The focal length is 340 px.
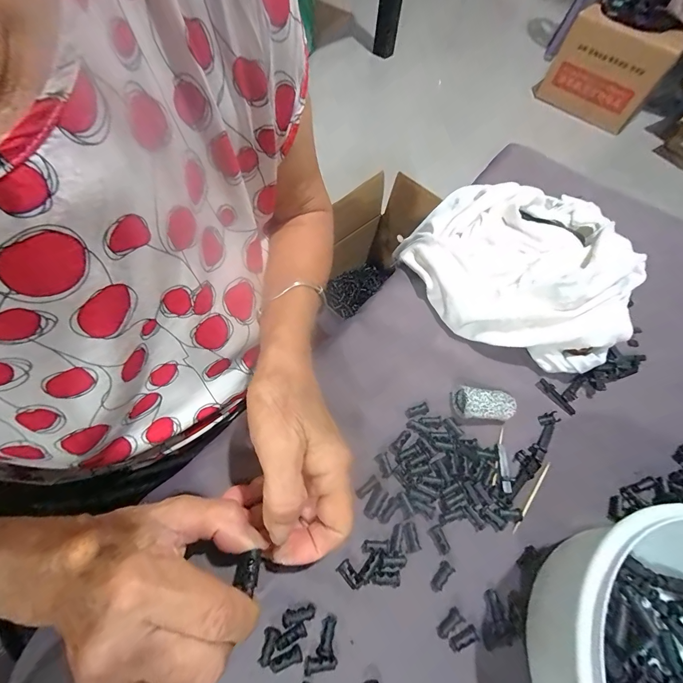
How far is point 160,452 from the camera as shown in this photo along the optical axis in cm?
29.0

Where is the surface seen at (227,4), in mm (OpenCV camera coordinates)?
(-55, -162, 164)

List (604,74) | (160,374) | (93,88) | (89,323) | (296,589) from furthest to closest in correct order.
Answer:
(604,74) → (160,374) → (296,589) → (89,323) → (93,88)

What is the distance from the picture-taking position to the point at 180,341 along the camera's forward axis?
9.61 inches

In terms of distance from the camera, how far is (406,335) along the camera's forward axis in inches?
12.05

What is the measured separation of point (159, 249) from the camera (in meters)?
0.19

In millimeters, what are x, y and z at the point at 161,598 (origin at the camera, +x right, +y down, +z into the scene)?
(-79, 113, 149)

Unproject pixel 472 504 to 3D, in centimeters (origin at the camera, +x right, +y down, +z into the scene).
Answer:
(9.1, 11.4, 23.8)

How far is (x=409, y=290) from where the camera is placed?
333 mm

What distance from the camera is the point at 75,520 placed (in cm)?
19.2

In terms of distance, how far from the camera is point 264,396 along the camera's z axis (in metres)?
0.19

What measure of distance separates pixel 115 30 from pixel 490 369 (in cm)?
31.0

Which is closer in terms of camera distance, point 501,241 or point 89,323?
point 89,323

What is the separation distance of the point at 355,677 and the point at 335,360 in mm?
199

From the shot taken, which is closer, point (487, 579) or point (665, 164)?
point (487, 579)

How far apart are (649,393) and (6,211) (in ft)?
1.42

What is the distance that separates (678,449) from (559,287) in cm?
15.5

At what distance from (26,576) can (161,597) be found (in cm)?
8.6

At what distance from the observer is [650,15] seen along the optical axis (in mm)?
1318

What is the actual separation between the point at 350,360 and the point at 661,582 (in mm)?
251

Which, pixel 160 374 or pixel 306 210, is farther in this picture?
pixel 306 210

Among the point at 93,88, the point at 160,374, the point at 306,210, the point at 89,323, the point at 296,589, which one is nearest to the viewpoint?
the point at 93,88

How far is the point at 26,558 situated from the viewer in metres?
0.17
